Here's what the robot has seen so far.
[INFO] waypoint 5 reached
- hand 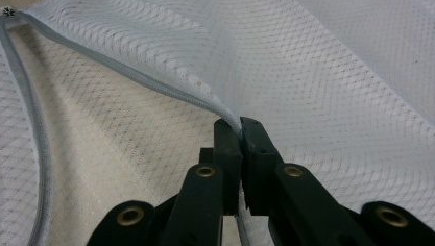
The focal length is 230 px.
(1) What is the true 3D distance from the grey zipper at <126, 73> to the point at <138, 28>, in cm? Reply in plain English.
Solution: The vector from the grey zipper at <126, 73> to the point at <138, 28> has a length of 3.5cm.
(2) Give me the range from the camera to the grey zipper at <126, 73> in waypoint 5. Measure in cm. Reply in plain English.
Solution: Along the camera's viewing axis, the grey zipper at <126, 73> in waypoint 5 is 16.8cm out.
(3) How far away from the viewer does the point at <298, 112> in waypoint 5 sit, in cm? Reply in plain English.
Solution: The distance from the camera to the point at <298, 112> in waypoint 5 is 20.0cm.
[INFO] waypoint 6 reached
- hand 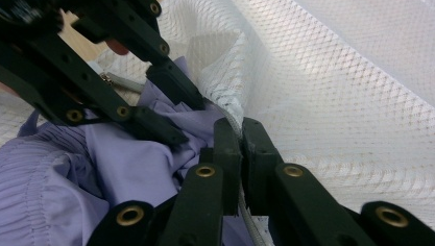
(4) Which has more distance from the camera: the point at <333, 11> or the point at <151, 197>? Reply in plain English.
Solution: Ranking the point at <151, 197> and the point at <333, 11> by depth, the farther comes out as the point at <333, 11>.
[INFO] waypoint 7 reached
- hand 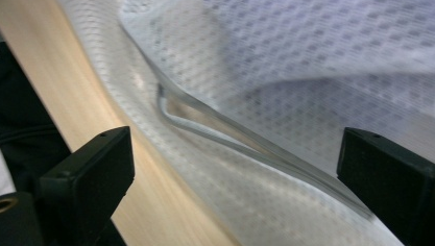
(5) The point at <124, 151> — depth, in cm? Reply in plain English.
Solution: The scene depth at the point at <124, 151> is 8.5cm.
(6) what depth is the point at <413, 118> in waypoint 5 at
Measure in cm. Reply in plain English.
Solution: The point at <413, 118> in waypoint 5 lies at roughly 19.6cm from the camera.
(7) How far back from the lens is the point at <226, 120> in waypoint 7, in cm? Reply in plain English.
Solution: Along the camera's viewing axis, the point at <226, 120> in waypoint 7 is 17.5cm out.
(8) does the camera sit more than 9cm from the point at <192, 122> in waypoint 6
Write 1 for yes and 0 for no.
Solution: 1
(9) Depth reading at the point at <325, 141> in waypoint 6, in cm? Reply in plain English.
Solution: The distance from the camera to the point at <325, 141> in waypoint 6 is 20.0cm.
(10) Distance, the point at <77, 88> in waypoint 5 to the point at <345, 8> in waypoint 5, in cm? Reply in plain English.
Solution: Going straight from the point at <77, 88> in waypoint 5 to the point at <345, 8> in waypoint 5 covers 28.3cm.
